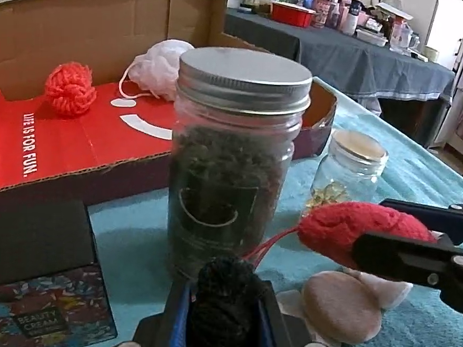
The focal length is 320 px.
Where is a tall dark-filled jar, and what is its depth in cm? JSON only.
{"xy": [242, 103], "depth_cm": 11.1}
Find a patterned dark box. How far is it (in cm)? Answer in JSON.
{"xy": [25, 279], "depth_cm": 10.1}
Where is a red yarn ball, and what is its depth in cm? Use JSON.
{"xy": [69, 91], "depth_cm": 30.0}
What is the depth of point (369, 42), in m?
1.108
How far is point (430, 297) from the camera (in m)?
0.197
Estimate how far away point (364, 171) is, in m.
0.185
